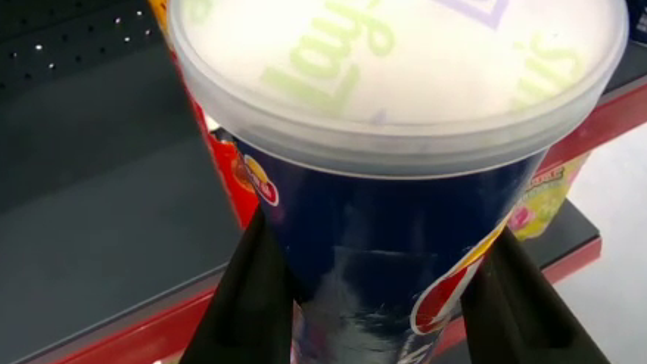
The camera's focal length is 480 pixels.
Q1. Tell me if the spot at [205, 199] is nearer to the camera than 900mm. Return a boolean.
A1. true

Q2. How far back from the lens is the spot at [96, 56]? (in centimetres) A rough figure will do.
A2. Looks like 51cm.

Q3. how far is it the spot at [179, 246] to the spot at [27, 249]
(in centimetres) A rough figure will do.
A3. Straight line: 12cm.

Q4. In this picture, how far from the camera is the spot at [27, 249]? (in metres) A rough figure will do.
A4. The spot at [27, 249] sits about 0.37m away.

